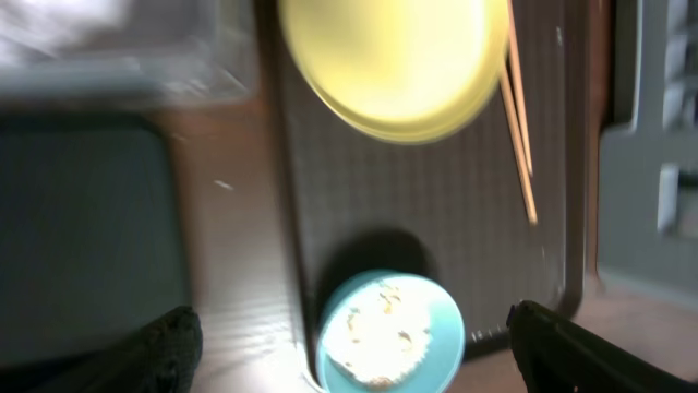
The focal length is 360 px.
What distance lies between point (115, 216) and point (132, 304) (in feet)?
0.213

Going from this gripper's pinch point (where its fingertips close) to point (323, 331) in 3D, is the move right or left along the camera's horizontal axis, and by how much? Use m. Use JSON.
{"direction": "left", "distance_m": 0.021}

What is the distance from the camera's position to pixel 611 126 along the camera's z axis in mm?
358

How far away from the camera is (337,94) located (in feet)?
0.907

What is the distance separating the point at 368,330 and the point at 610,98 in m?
0.335

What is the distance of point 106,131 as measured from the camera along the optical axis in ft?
0.778

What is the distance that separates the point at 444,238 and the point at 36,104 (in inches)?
12.53

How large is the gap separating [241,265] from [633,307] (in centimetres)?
44.4

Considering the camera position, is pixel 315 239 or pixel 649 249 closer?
pixel 315 239

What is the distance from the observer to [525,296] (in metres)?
0.361

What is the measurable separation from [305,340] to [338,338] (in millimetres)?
29

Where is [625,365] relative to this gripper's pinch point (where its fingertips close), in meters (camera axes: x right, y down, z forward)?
(0.048, -0.005, -0.035)

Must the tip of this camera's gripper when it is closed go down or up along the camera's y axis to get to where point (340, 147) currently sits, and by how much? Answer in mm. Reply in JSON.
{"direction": "up", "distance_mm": 73}

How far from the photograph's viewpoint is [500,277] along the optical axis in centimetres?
34.8

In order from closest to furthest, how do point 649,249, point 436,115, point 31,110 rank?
1. point 31,110
2. point 436,115
3. point 649,249

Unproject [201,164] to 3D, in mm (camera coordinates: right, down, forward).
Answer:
(-110, -24, 259)

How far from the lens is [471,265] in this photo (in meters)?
0.338

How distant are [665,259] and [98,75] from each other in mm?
484

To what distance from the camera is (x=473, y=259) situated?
1.106 feet

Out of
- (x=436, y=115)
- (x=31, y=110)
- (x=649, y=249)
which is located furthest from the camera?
(x=649, y=249)

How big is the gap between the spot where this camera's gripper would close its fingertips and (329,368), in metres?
0.216

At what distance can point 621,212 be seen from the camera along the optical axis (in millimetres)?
355

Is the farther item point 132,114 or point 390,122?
point 390,122

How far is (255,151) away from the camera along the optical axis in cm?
26.9

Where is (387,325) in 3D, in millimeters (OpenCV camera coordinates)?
(31, 109, 300)

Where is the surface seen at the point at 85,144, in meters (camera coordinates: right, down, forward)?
(-0.178, -0.035, 0.235)

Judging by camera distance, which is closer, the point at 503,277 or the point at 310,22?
the point at 310,22
